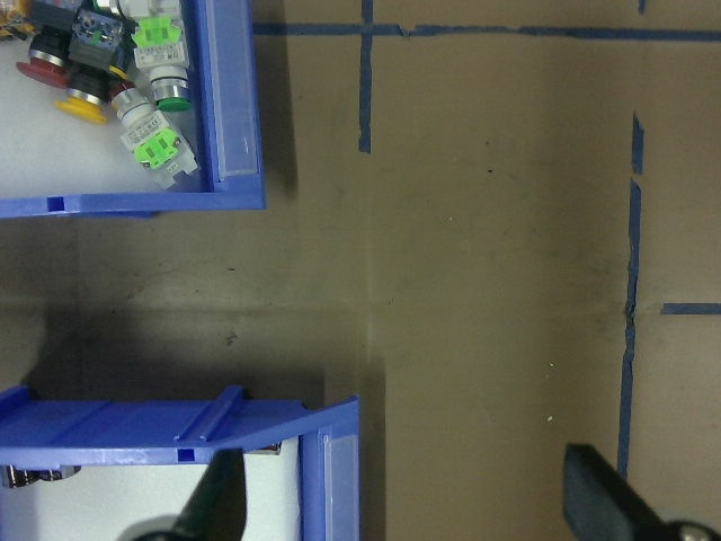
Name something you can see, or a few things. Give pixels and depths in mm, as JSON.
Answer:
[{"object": "button box", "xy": [231, 112], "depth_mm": 358}]

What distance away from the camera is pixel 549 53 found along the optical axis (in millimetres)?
443

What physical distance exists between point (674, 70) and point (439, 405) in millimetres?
354

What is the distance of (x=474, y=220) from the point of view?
45.3 cm

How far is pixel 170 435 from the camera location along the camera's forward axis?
0.355 metres

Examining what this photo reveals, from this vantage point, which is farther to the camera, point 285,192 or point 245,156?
point 285,192

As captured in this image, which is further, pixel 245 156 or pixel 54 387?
pixel 54 387

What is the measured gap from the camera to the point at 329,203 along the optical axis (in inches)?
17.71

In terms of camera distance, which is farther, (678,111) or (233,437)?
(678,111)

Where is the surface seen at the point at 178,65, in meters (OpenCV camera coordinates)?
(-0.142, -0.155, 0.396)

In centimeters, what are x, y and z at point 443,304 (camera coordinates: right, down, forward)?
(6.9, 3.1, 45.8)

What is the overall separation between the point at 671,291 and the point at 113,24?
50.7cm

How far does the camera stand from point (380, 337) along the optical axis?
0.460 m

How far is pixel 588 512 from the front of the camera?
12.7 cm

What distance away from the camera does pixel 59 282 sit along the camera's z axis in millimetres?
452

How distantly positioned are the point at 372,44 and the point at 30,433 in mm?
394

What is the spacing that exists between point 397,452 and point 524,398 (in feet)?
0.407

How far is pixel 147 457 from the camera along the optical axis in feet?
1.062
